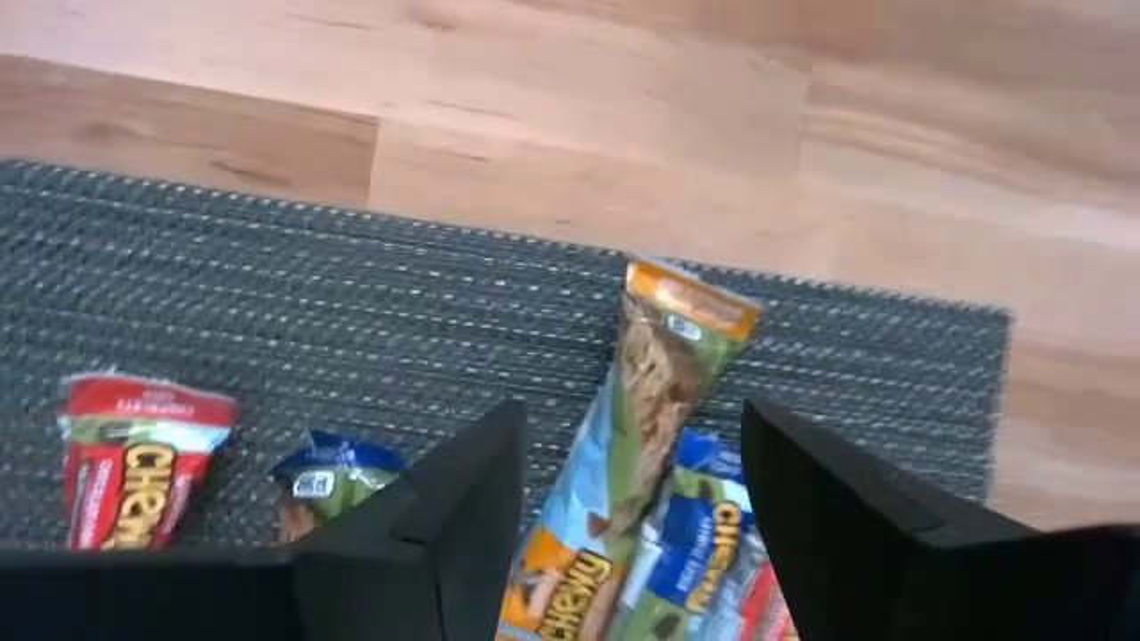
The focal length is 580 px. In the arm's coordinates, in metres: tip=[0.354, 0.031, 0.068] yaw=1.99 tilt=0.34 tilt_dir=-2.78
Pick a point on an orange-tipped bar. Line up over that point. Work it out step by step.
Orange-tipped bar: at (663, 381)
Spot straight below the gripper: (605, 374)
Offset right in the image ≈ 0.018 m
Offset up in the image ≈ -0.002 m
Image right, in the arm's axes = (cos(yaw), sin(yaw)) = (cos(1.99), sin(1.99)) = (-0.407, 0.913)
Image up, in the arm's axes = (-sin(yaw), cos(yaw)) = (-0.913, -0.407)
Move = offset right × image right + offset up × image up = 0.018 × (-0.407, 0.913) + (-0.002) × (-0.913, -0.407) = (-0.005, 0.017) m
Target = tip + move = (0.354, 0.031) + (-0.005, 0.017) = (0.349, 0.048) m
Distance to move = √((-0.005)² + 0.017²) = 0.018 m
Lined up to begin with (within 0.02 m)? 0.018 < 0.02, so yes
